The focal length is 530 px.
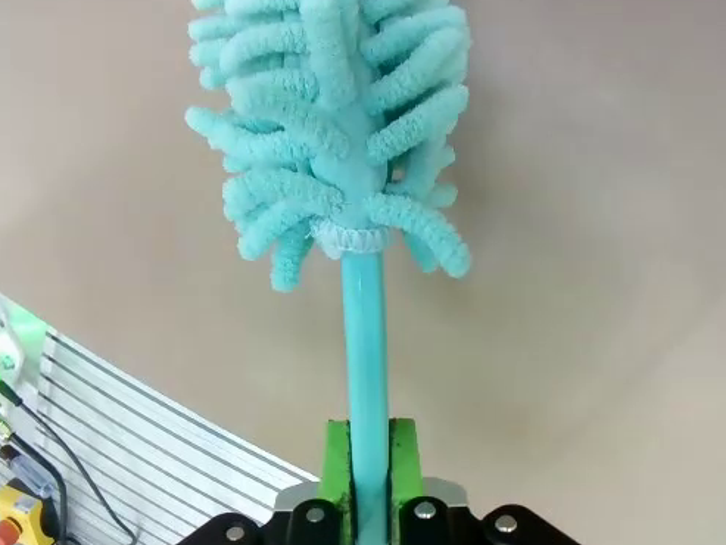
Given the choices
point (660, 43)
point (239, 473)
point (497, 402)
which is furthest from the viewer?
point (239, 473)

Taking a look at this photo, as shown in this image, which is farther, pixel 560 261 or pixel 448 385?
pixel 448 385

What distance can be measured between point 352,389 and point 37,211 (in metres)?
0.28

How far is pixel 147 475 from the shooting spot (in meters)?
0.54

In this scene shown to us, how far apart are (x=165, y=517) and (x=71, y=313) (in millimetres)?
360

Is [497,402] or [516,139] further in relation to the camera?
[497,402]

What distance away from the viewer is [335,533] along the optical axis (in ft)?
0.32

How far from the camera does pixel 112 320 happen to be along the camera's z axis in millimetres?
309

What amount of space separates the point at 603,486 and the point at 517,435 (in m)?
0.07

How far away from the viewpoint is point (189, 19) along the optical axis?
24.6cm

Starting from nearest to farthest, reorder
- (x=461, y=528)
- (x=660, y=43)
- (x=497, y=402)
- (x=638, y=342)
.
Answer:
(x=461, y=528) → (x=660, y=43) → (x=638, y=342) → (x=497, y=402)

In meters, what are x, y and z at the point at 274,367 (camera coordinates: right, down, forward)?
(-0.051, 0.054, 0.298)

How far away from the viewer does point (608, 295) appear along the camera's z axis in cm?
25.4

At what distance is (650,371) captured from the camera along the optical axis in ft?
0.86

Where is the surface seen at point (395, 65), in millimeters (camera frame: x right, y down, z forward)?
(7, -42, 103)

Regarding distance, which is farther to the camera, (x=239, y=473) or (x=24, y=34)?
(x=239, y=473)

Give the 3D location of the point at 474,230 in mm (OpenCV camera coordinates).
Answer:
(55, -21, 256)

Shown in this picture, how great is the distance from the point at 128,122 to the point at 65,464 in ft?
1.62

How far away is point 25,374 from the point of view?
19.84 inches

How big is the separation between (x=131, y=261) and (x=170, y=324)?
1.75 inches

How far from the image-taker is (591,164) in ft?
0.78

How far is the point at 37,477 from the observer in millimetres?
563

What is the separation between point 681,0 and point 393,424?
239 millimetres
